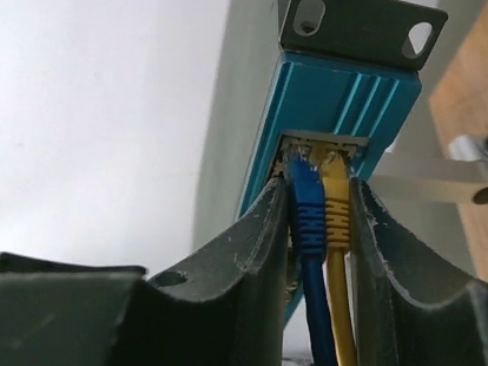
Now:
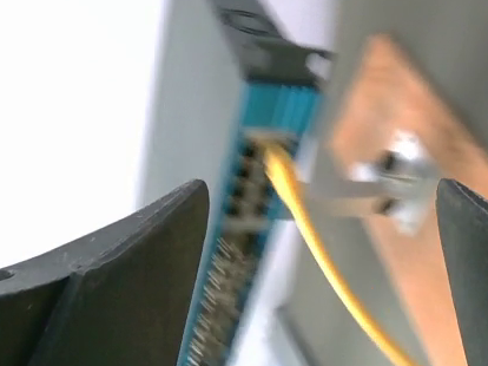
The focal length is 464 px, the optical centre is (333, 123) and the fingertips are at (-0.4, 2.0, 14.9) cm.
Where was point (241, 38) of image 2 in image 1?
out of view
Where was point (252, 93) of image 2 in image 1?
[295, 73]
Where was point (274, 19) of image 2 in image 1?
out of view
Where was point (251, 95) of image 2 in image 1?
[292, 75]
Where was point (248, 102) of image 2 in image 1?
[285, 84]
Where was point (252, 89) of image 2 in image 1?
[297, 66]
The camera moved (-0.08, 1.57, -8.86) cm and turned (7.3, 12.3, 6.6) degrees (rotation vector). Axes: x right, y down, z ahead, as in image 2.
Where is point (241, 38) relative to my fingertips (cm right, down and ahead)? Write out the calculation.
In image 1: out of view, so can't triangulate
Estimated depth ≈ 25.3 cm
Right of the camera = (x - centre x) · depth / focal length = (241 - 333) · 25.3 / 464 = -5.0 cm
Down from the camera = (y - centre y) · depth / focal length = (38 - 123) · 25.3 / 464 = -4.6 cm
Offset = (right, down, depth) - fingertips = (-5.0, -4.6, 25.3) - (-0.4, 2.0, 14.9) = (-4.6, -6.6, 10.4) cm
Would the fingertips close on that exact spot? no
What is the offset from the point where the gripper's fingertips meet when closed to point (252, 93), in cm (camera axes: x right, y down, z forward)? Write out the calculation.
In image 1: (295, 73)
Lens distortion: small
Without the rotation = (295, 73) rotated by (-7.3, -12.3, -6.6) degrees = (190, 142)
Disparity in x = 190 - 252 = -62 px
Pixels from centre = 190 - 333 = -143 px
Depth = (focal length · move right - pixels from centre · move ahead) / disparity = (464 · (-0.08) - (-143) · (-8.86)) / (-62) = (-37.12 - 1266.98) / (-62) = -1304.1 / (-62) = 21.0 cm
Right of the camera = (x - centre x) · depth / focal length = (252 - 333) · 21.0 / 464 = -3.7 cm
Down from the camera = (y - centre y) · depth / focal length = (93 - 123) · 21.0 / 464 = -1.4 cm
Offset = (right, down, depth) - fingertips = (-3.7, -1.4, 21.0) - (-0.4, 2.0, 14.9) = (-3.3, -3.4, 6.1) cm
Would the fingertips close on that exact spot? no
